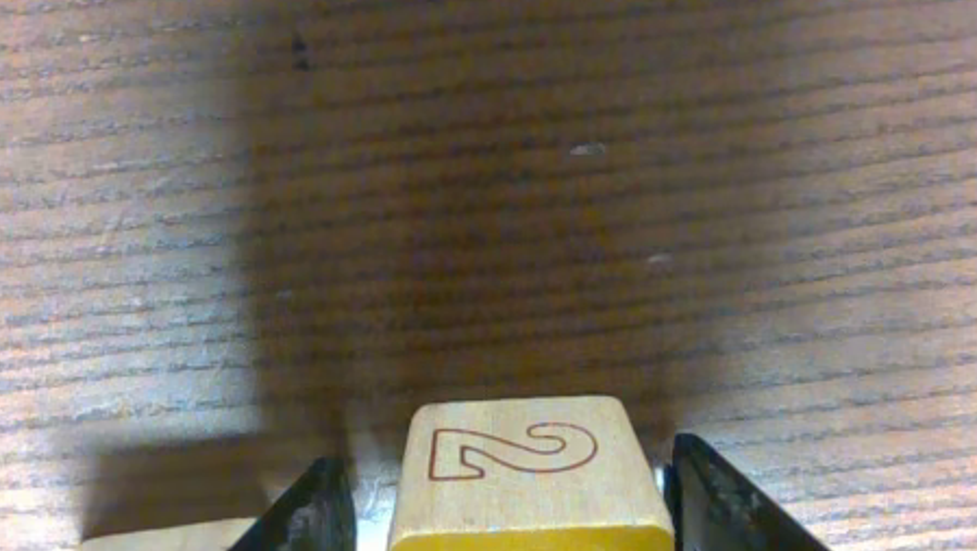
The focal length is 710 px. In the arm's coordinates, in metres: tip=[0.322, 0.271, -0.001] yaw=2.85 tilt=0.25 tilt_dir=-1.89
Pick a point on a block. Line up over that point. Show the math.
Block: pixel (532, 534)
Spot straight below the gripper: (492, 511)
Error right in the image ≈ 0.004 m
Error up in the image ≈ 0.010 m, ignoring height (the point only appears below the landing spot because of the viewpoint)
Image right, in the arm's axes = (cos(yaw), sin(yaw)) = (cos(2.85), sin(2.85)) = (-0.958, 0.287)
Image up, in the arm's axes = (-sin(yaw), cos(yaw)) = (-0.287, -0.958)
Move = error right * image right + error up * image up = 0.004 * (-0.958, 0.287) + 0.010 * (-0.287, -0.958) = (-0.007, -0.008) m
Target = tip + move = (0.322, 0.271) + (-0.007, -0.008) = (0.315, 0.263) m
Length of the move = sqrt((-0.007)^2 + (-0.008)^2) = 0.011 m
Already lined up (within 0.02 m)? 0.011 < 0.02, so yes
